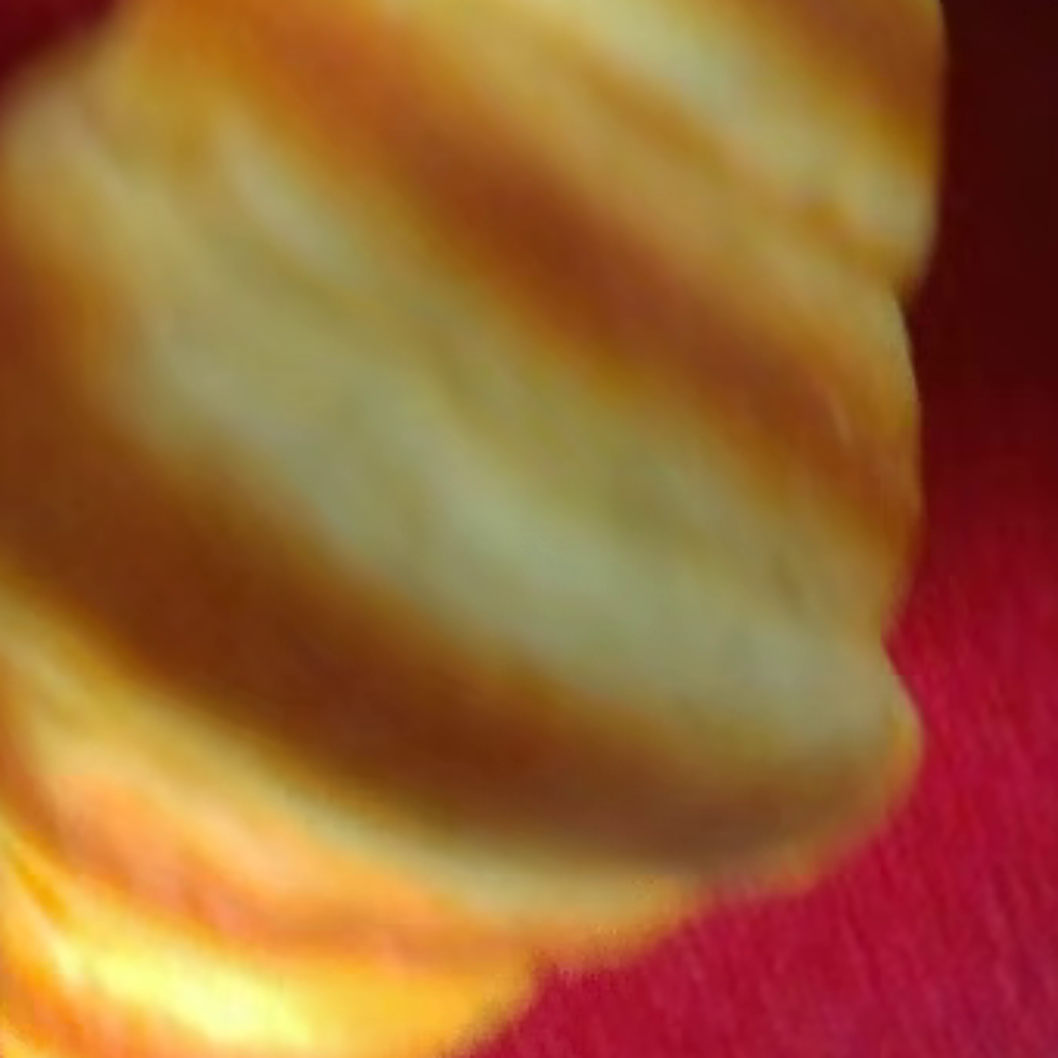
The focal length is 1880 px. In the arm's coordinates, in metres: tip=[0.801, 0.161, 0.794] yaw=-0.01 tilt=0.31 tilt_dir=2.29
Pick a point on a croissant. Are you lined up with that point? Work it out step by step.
Croissant: at (440, 462)
Going straight down, the gripper lands at: (448, 672)
Error right in the picture ≈ 0.005 m
Error up in the picture ≈ 0.028 m
Picture right, in the arm's axes = (cos(yaw), sin(yaw)) = (cos(-0.01), sin(-0.01)) = (1.000, -0.010)
Picture up, in the arm's axes = (-sin(yaw), cos(yaw)) = (0.010, 1.000)
Move = error right × picture right + error up × picture up = 0.005 × (1.000, -0.010) + 0.028 × (0.010, 1.000) = (0.005, 0.028) m
Goal = tip + move = (0.801, 0.161) + (0.005, 0.028) = (0.806, 0.189) m
Length of the move = √(0.005² + 0.028²) = 0.028 m
Lined up (within 0.02 m)? 0.028 ≥ 0.02, so no
